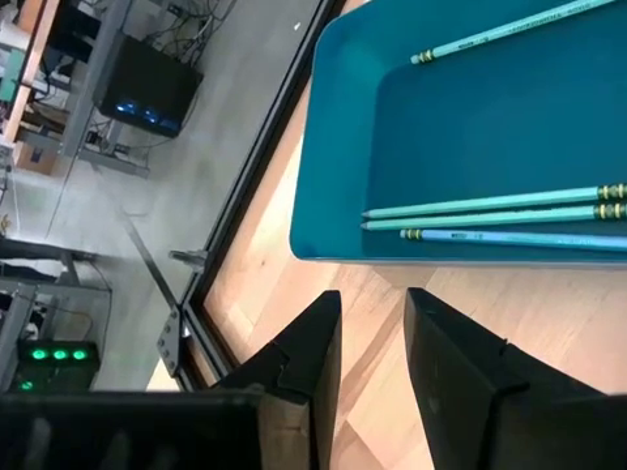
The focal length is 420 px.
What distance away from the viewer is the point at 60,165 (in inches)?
193.71

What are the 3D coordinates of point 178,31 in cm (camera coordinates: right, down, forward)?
(-89.2, -134.2, 281.2)

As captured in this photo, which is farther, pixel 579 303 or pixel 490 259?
pixel 490 259

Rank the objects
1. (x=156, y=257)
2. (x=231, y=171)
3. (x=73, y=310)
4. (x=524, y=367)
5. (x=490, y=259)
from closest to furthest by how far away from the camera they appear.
(x=524, y=367), (x=490, y=259), (x=231, y=171), (x=156, y=257), (x=73, y=310)

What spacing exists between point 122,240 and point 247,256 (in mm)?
3050

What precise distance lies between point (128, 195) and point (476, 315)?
3393 millimetres

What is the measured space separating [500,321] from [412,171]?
129mm

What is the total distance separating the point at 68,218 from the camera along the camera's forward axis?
4.353 metres

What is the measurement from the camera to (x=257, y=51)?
2.311 meters

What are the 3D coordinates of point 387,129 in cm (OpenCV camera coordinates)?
(6.1, -8.7, 35.0)

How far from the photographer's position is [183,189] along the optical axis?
2.620m

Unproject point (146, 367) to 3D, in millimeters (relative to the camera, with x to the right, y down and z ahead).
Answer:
(-976, 777, 2487)

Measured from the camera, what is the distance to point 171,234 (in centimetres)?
261.5

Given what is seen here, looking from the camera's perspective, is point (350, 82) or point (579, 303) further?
point (350, 82)

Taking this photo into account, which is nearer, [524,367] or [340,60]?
[524,367]

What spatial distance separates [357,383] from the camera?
0.320m

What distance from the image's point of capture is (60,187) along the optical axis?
15.543 ft

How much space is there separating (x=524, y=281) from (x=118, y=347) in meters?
3.063

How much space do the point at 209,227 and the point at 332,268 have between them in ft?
6.610

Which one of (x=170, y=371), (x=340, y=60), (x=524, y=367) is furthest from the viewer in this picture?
(x=170, y=371)

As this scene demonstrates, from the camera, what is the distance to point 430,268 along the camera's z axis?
0.967 feet

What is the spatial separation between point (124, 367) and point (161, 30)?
2201 millimetres

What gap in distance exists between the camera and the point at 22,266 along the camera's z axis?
10.198 ft
